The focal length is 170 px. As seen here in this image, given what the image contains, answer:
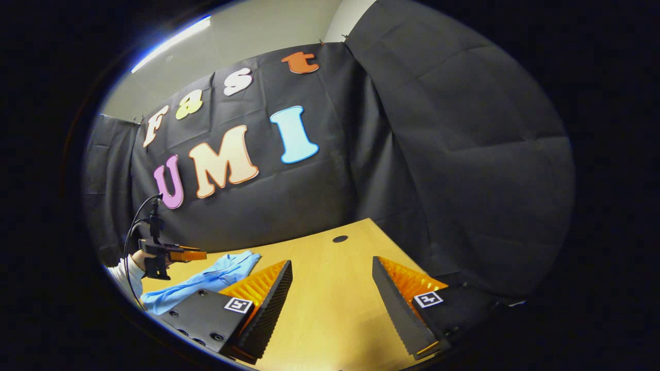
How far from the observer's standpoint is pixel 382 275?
111 mm

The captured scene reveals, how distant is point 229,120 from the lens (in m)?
0.68

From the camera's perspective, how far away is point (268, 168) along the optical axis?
68.1cm

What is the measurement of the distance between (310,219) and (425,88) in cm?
80.9

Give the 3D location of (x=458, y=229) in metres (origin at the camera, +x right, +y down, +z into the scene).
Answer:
(0.589, 0.206, 0.569)

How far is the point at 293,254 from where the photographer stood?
0.52 metres

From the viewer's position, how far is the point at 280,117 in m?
0.69

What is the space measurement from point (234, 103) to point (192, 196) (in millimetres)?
616

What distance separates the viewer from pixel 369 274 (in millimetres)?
302

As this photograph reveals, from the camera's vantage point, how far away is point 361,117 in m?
0.71

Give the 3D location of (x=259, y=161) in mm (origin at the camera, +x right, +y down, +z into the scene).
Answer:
(-314, -144, 681)

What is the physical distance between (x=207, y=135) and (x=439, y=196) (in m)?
1.20

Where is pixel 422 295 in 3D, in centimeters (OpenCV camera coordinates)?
(5.3, 6.9, 6.5)

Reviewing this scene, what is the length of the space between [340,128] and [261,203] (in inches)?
20.07

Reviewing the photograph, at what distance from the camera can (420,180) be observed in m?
0.68

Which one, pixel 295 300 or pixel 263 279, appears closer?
pixel 263 279

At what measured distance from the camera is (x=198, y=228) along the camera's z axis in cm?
66.3

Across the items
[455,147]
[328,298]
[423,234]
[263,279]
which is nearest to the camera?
[263,279]

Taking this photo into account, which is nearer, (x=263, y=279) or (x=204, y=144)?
(x=263, y=279)

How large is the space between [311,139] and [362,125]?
251 millimetres

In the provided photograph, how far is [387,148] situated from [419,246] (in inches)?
23.74

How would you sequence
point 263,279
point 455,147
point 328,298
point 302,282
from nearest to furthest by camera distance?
point 263,279 → point 328,298 → point 302,282 → point 455,147

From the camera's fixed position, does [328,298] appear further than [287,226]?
No
